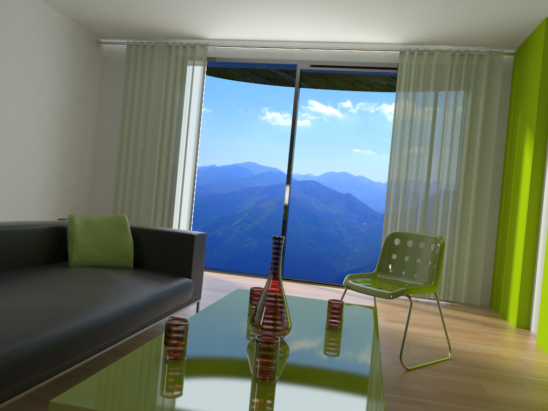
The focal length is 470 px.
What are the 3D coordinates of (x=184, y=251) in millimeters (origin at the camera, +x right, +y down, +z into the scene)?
(-584, 298, 3093)

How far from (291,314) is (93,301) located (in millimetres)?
906

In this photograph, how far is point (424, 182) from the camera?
490 centimetres

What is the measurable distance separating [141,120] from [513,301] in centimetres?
431

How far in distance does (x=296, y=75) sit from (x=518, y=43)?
226 cm

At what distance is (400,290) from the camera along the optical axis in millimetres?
2749

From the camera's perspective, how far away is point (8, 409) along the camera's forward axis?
1800 millimetres

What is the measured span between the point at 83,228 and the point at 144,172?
2.64 meters

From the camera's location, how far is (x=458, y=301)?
486 centimetres

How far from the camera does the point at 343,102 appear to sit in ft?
37.3

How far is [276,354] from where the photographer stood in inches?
55.7

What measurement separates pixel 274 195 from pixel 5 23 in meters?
7.79

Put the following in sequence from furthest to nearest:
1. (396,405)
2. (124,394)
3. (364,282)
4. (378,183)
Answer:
(378,183)
(364,282)
(396,405)
(124,394)

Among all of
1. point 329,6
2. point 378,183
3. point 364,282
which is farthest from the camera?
point 378,183

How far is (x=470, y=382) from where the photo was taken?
256 cm

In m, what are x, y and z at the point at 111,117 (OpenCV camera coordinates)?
(-1.98, -1.07, 5.76)

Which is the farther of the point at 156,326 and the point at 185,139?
the point at 185,139

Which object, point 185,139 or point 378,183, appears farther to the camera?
point 378,183

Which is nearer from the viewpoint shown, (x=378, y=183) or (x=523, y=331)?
(x=523, y=331)

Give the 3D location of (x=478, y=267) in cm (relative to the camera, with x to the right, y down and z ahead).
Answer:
(207, 63, 480)

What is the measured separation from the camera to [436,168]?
4886 millimetres

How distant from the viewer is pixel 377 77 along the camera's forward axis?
36.8ft

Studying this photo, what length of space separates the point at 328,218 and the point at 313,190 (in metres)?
0.76
